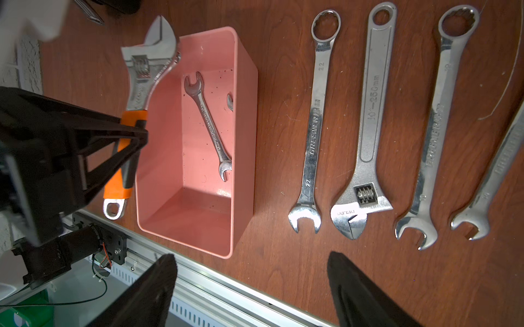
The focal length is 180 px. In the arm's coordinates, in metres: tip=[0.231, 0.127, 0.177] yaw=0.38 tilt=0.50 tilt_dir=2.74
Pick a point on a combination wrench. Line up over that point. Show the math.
Combination wrench: pixel (193, 89)
Going straight down, the gripper lands at: (301, 187)
Offset right in the picture ~ -0.172 m
Offset up in the picture ~ 0.132 m
Picture right, in the arm's axes = (cos(yaw), sin(yaw)) = (cos(0.38), sin(0.38)) = (0.929, 0.371)
Picture up, in the arm's axes = (-sin(yaw), cos(yaw)) = (-0.371, 0.929)
Move = offset right * picture right + offset up * picture up = -0.172 * (0.929, 0.371) + 0.132 * (-0.371, 0.929) = (-0.209, 0.059) m
New position = tip + move = (0.231, 0.127) + (-0.209, 0.059) = (0.022, 0.186) m
Length of the move = sqrt((-0.209)**2 + 0.059**2) = 0.217 m
Lined up before moving (within 0.02 m)? 0.217 >= 0.02, so no
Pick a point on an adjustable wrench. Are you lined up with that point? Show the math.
Adjustable wrench: pixel (151, 58)
Going straight down, the gripper lands at: (301, 187)
Offset right in the picture ~ -0.142 m
Offset up in the picture ~ 0.136 m
Picture right, in the arm's axes = (cos(yaw), sin(yaw)) = (cos(0.38), sin(0.38)) = (0.929, 0.371)
Picture up, in the arm's axes = (-sin(yaw), cos(yaw)) = (-0.371, 0.929)
Move = offset right * picture right + offset up * picture up = -0.142 * (0.929, 0.371) + 0.136 * (-0.371, 0.929) = (-0.182, 0.074) m
New position = tip + move = (0.231, 0.127) + (-0.182, 0.074) = (0.049, 0.201) m
Length of the move = sqrt((-0.182)**2 + 0.074**2) = 0.196 m
Lined up (within 0.02 m)? 0.196 >= 0.02, so no
